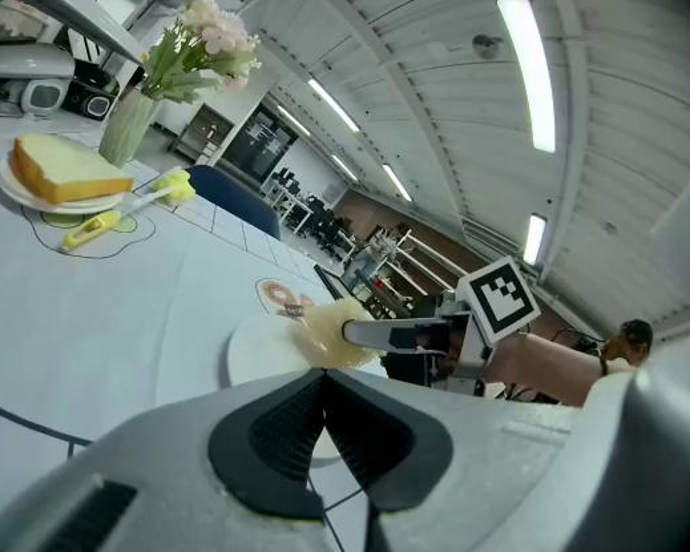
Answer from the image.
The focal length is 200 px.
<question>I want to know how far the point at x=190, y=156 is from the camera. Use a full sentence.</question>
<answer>From the viewpoint of this photo, the point at x=190, y=156 is 3.136 m away.</answer>
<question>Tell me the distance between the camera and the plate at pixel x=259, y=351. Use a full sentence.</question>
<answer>The distance from the camera to the plate at pixel x=259, y=351 comes out to 0.170 m.</answer>
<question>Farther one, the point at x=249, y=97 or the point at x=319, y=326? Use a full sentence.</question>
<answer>Comparing how far the point at x=249, y=97 and the point at x=319, y=326 are from the camera, the farther is the point at x=249, y=97.</answer>
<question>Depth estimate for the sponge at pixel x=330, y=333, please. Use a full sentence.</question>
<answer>The sponge at pixel x=330, y=333 sits 0.223 m from the camera.</answer>
